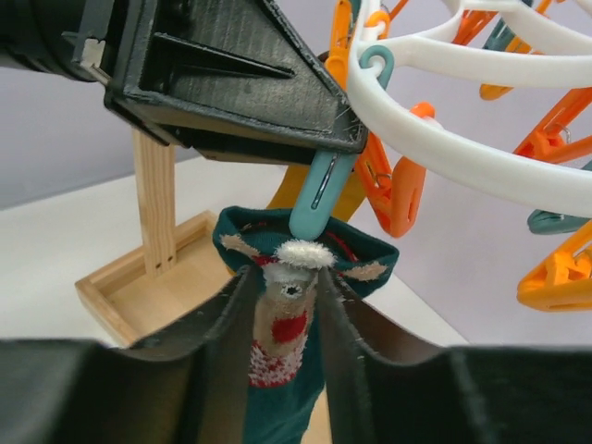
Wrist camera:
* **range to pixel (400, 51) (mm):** 141
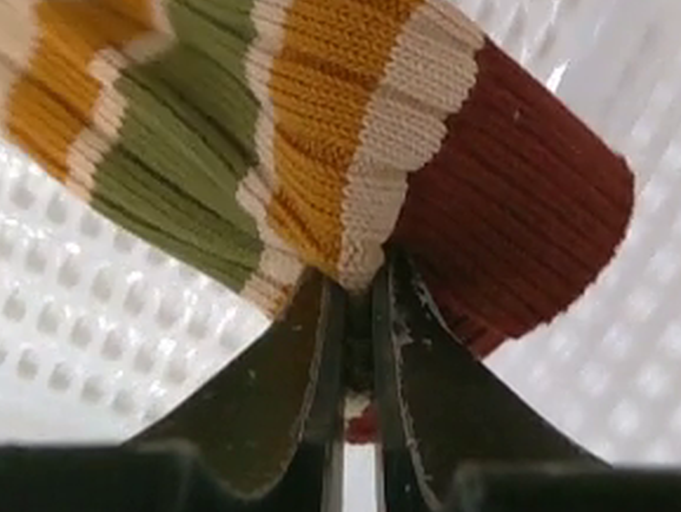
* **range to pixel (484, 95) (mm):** 128
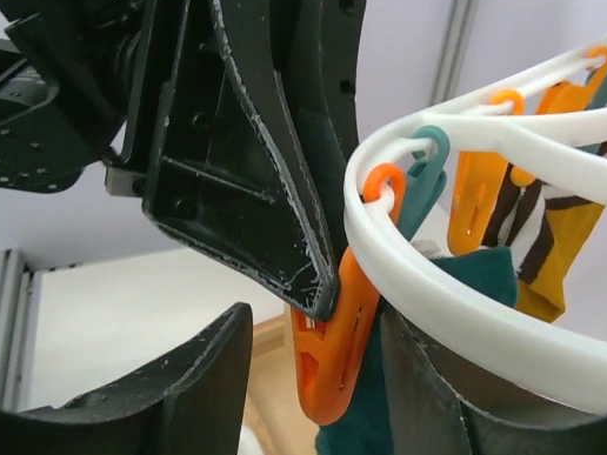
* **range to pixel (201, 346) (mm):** 103
